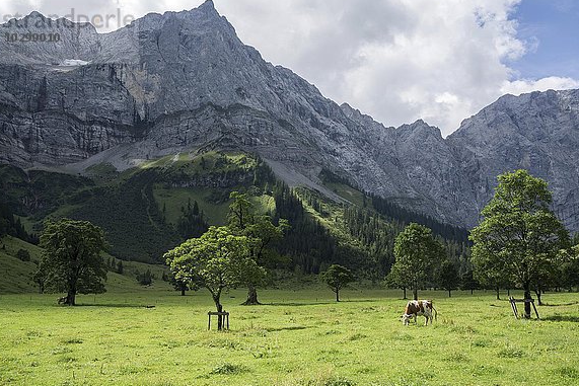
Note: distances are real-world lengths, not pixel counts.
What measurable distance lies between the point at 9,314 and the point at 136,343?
1493 inches

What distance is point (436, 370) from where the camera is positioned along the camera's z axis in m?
21.1

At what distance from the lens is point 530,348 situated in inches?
1035

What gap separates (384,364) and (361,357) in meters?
2.49

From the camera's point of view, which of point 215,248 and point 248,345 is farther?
point 215,248

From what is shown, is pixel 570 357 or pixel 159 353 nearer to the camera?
pixel 570 357

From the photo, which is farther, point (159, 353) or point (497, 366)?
point (159, 353)

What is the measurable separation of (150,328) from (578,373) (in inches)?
1457

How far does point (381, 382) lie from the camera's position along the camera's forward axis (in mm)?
18866

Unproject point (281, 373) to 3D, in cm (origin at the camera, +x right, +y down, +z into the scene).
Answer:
(-40, 890, 2134)

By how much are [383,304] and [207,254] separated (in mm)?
41121

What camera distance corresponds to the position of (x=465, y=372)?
67.8 feet

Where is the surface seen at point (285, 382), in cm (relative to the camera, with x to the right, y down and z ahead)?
(-17, 803, 1832)

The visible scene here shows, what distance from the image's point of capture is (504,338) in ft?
98.2

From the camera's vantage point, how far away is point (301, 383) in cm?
1851

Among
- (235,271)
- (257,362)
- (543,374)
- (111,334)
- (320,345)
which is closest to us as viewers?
(543,374)

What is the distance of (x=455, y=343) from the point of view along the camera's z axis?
28176 mm

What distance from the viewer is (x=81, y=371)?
2335 cm

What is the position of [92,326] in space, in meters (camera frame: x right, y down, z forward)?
(-21.07, 14.35, 46.38)

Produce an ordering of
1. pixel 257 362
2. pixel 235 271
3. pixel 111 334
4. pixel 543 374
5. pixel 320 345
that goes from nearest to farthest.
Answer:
pixel 543 374 < pixel 257 362 < pixel 320 345 < pixel 111 334 < pixel 235 271

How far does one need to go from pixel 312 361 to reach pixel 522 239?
99.9 ft

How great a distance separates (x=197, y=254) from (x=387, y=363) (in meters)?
28.7

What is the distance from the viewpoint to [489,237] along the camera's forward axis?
154ft
